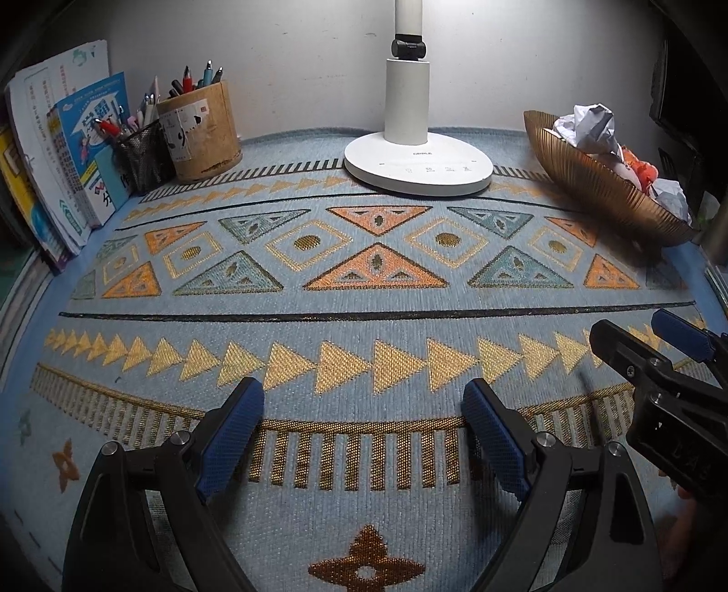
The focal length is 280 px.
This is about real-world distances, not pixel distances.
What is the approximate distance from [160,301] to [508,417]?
0.216m

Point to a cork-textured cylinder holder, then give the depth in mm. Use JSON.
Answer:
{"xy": [203, 132], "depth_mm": 242}

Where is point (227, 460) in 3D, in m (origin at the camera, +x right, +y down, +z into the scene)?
(-0.044, 0.052, 0.074)

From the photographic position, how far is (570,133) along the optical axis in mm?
161

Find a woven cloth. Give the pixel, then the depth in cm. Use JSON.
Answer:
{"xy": [364, 314], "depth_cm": 15.2}

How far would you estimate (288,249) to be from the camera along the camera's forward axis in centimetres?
19.0

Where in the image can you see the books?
[59, 150]

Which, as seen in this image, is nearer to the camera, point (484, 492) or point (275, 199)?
point (484, 492)

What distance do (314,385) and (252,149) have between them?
0.355 metres

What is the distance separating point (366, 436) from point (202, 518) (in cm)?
8.0

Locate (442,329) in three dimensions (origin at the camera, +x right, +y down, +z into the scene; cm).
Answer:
(4.3, 1.3, 14.4)

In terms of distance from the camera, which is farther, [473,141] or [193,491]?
[473,141]

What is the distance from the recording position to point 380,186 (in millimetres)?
228

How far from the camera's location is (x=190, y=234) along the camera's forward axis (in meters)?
0.214

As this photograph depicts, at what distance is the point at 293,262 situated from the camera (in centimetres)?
18.0

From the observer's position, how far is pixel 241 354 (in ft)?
0.453

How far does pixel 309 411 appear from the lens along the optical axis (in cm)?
11.9

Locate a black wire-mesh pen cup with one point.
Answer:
(144, 155)

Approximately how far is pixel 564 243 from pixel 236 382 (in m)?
0.262

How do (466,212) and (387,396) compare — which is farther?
(466,212)

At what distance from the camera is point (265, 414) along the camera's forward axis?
0.118m

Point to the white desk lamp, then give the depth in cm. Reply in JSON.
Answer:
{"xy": [419, 169], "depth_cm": 23.0}
